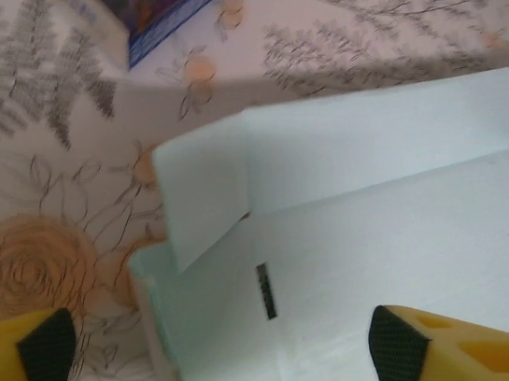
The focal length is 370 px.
would 90mm of forward travel leave the gripper short of the box located at (x=129, y=7) Answer: No
What lateral and vertical jog brings the TCP onto the line toward the box located at (x=129, y=7)? No need to be exact. Answer: Left 29mm and up 74mm
